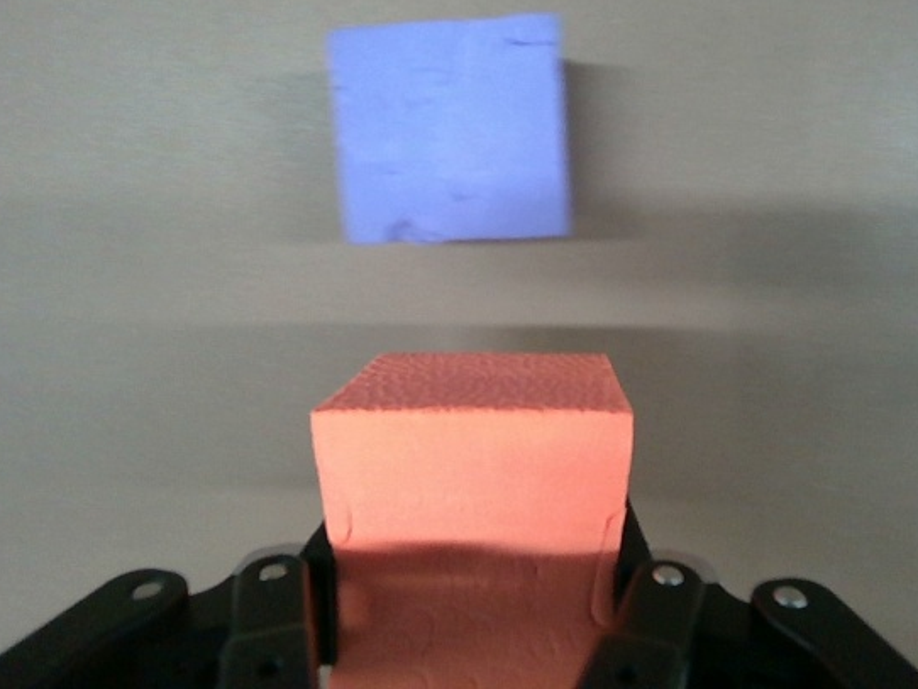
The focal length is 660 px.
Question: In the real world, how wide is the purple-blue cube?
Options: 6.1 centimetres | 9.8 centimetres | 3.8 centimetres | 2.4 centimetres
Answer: 6.1 centimetres

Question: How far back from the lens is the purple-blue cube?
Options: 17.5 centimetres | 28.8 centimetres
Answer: 17.5 centimetres

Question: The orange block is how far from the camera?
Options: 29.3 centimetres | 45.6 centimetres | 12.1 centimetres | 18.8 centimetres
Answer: 12.1 centimetres

